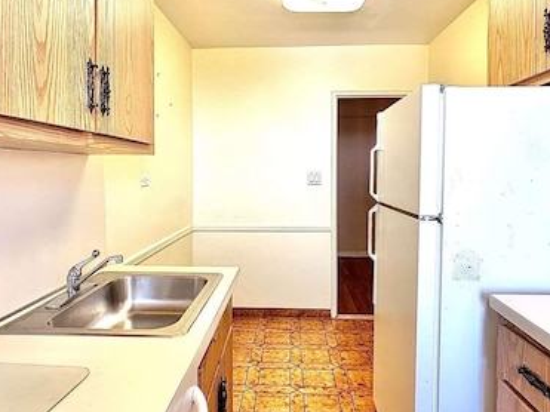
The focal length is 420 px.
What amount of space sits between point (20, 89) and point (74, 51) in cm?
27

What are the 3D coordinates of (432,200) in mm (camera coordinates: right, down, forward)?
(532, -22, 1422)

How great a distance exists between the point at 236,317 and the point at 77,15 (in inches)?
117

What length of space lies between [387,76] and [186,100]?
171 centimetres

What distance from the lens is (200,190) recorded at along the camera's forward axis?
364 centimetres

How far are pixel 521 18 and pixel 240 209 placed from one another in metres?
2.57

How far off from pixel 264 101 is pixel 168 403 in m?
3.01

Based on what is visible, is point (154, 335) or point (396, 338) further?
point (396, 338)

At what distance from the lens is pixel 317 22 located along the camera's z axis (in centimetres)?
287

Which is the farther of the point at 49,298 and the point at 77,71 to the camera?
the point at 49,298

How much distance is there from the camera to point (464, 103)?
1371mm

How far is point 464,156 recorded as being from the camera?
1391mm

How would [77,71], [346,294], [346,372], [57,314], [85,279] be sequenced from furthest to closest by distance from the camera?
[346,294] > [346,372] > [85,279] > [57,314] > [77,71]

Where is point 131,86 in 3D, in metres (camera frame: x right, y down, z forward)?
(-0.50, -0.42, 1.43)

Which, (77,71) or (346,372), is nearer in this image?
(77,71)

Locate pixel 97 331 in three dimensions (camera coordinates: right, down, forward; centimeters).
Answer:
(-48, 34, 115)

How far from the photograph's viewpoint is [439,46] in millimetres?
3163

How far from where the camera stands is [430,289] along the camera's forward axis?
4.81ft

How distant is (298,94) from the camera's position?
353cm

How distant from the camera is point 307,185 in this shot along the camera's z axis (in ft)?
11.9

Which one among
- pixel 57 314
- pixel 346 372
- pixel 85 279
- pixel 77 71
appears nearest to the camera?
pixel 77 71

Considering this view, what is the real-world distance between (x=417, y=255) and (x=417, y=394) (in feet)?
1.64

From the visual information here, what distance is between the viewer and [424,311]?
1.48 m
